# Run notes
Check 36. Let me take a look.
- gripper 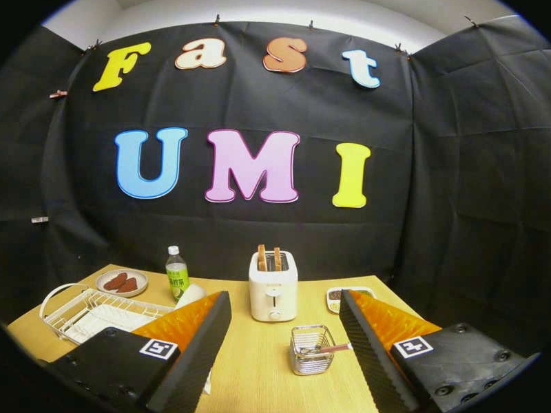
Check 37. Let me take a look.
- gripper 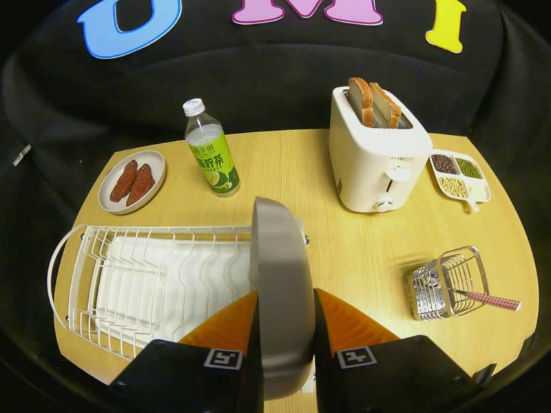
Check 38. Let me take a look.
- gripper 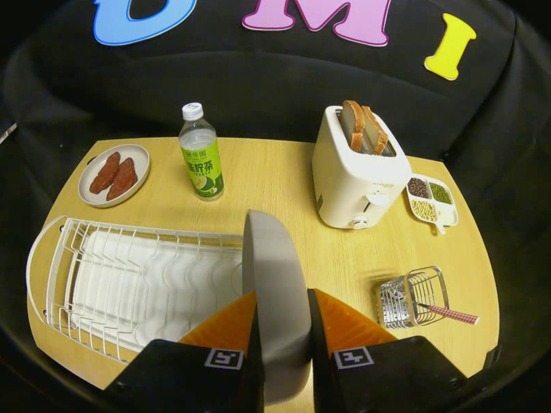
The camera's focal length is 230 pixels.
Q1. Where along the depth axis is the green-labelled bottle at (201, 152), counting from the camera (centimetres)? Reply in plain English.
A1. The green-labelled bottle at (201, 152) lies at roughly 31.8 cm from the camera.

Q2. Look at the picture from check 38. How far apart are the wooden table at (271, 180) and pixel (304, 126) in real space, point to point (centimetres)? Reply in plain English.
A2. A string stretched from the wooden table at (271, 180) to pixel (304, 126) would measure 24.4 cm.

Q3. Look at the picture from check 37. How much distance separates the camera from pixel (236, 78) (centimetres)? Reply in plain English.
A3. Pixel (236, 78) lies at roughly 44.2 cm from the camera.

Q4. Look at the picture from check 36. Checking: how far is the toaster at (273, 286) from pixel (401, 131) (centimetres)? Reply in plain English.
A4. The distance from the toaster at (273, 286) to pixel (401, 131) is 96.3 cm.

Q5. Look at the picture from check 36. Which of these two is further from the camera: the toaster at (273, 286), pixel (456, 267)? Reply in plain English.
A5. Out of the toaster at (273, 286) and pixel (456, 267), the one further from the camera is pixel (456, 267).

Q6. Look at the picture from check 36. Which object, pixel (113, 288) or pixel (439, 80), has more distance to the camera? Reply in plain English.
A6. Of the pair pixel (113, 288) and pixel (439, 80), the one farther out is pixel (439, 80).

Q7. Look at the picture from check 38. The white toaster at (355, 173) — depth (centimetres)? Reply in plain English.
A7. The depth of the white toaster at (355, 173) is 28.4 cm.

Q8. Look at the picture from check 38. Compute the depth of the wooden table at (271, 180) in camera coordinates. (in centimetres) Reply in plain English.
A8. The distance from the camera to the wooden table at (271, 180) is 46.8 cm.

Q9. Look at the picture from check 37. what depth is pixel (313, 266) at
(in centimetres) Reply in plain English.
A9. The scene depth at pixel (313, 266) is 32.6 cm.

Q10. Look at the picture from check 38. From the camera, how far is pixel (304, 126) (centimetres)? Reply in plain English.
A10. As far as I can tell, pixel (304, 126) is 58.8 cm from the camera.

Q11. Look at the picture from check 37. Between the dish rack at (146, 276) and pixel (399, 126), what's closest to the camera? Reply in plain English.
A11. Of the dish rack at (146, 276) and pixel (399, 126), the one in front from the camera's view is pixel (399, 126).

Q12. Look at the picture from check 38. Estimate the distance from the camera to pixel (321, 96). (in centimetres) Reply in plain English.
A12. Pixel (321, 96) lies at roughly 49.8 cm from the camera.

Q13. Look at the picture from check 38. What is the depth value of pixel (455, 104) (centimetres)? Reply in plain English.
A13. Pixel (455, 104) appears at a camera distance of 50.4 cm.

